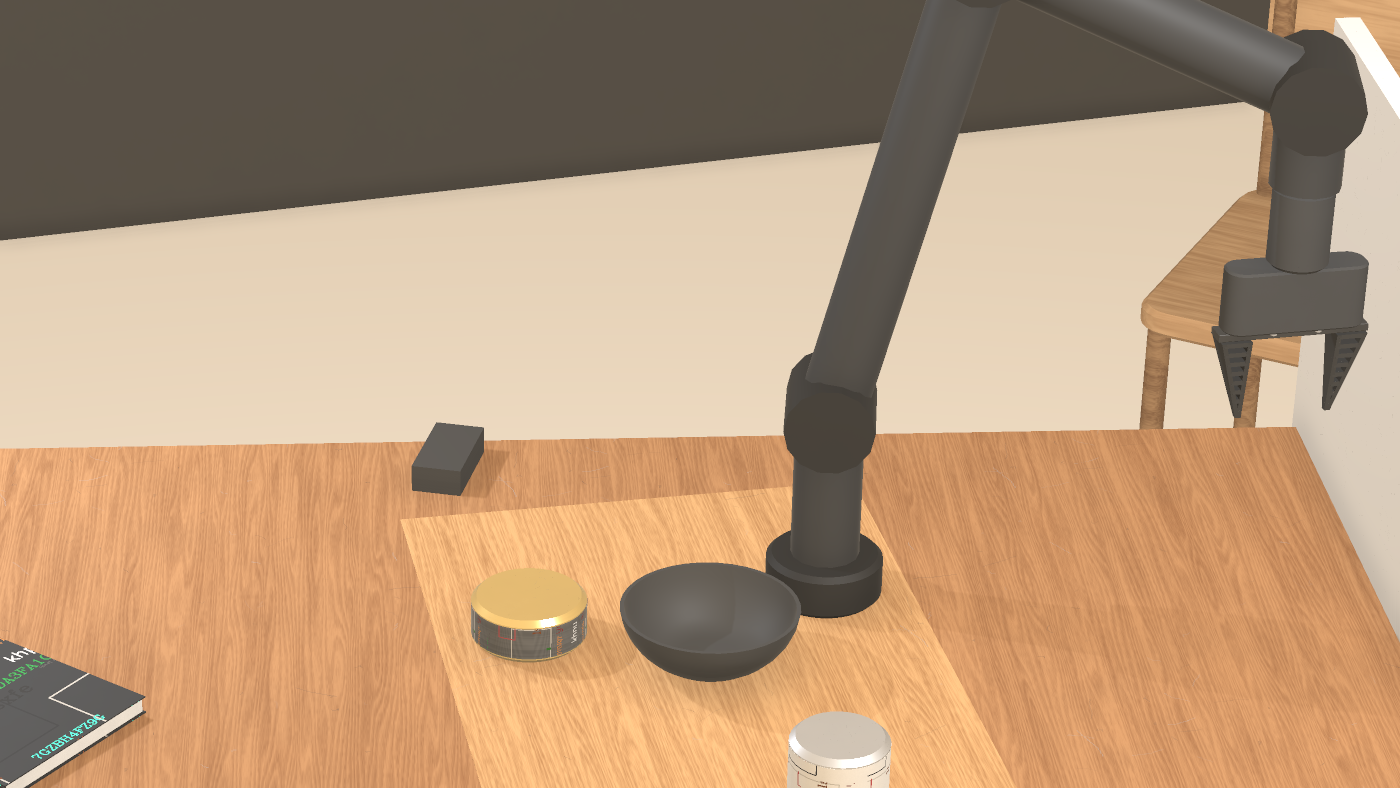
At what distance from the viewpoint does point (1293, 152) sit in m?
2.60

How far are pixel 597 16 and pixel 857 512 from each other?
119.00 inches

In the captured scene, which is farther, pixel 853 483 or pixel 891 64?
pixel 891 64

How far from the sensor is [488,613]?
269.8 cm

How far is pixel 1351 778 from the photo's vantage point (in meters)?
2.59

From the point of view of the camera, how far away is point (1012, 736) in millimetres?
2629

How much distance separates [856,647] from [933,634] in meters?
0.06

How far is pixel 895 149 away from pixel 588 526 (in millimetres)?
444

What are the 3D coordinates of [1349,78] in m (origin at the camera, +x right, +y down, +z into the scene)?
(0.445, -0.216, 2.558)

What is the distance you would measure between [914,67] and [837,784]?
528mm

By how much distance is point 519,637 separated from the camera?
2.69m

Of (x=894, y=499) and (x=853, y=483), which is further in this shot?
(x=894, y=499)

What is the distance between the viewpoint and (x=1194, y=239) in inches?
222.27

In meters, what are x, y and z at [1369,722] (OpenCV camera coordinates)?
(0.477, 0.234, 2.657)

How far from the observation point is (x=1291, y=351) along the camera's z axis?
4.28m

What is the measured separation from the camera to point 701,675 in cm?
265.4

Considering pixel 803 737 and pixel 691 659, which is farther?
pixel 691 659
